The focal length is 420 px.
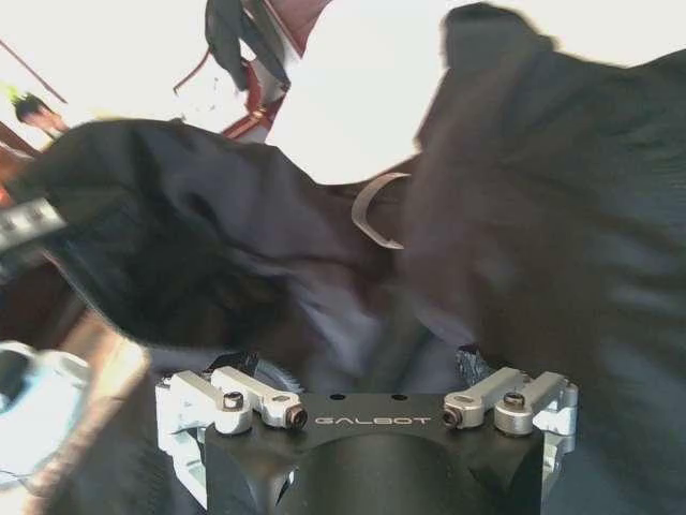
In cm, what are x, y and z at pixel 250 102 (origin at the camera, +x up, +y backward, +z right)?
(104.9, -278.3, -58.8)

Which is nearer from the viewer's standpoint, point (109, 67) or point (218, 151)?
point (218, 151)

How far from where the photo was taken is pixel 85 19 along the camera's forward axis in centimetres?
324.3

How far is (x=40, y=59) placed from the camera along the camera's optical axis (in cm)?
348.9

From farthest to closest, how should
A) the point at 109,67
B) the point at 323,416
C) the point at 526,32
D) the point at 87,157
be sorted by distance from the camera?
the point at 109,67, the point at 526,32, the point at 87,157, the point at 323,416

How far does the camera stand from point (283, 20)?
8.861ft

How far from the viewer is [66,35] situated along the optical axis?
333.9 cm

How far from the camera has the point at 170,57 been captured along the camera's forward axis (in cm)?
337.2

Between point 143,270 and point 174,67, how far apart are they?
377.7cm

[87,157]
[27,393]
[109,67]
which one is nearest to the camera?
[87,157]

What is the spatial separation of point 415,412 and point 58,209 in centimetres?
16.5

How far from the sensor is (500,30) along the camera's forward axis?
0.970 feet

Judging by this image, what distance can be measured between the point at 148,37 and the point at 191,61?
1.168ft

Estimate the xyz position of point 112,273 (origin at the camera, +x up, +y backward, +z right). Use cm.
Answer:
(-0.6, -20.4, -11.1)

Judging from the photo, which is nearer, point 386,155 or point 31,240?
point 31,240

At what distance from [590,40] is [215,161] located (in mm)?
332

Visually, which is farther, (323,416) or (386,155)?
(386,155)

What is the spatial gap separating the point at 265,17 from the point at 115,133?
9.679ft

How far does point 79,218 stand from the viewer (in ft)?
0.58

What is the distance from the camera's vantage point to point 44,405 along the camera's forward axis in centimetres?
182.0

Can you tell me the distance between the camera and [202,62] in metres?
3.36

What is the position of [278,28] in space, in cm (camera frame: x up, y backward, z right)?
(154.0, -277.2, -40.3)
